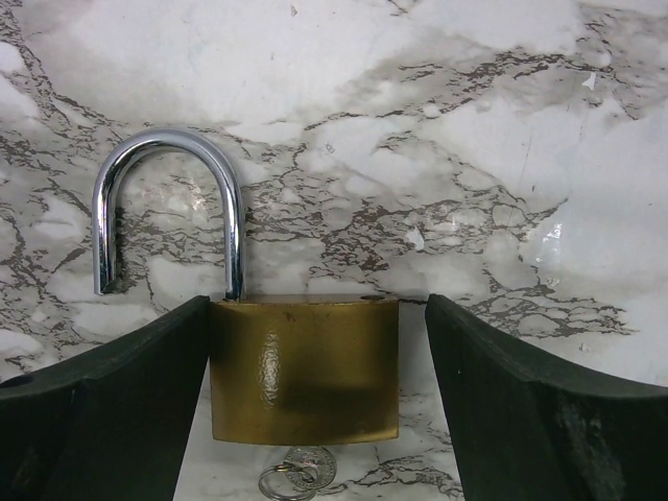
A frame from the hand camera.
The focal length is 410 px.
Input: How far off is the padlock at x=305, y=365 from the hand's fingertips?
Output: 1.0 inches
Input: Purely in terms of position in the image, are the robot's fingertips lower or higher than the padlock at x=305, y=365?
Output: higher
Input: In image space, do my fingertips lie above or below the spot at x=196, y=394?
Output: above
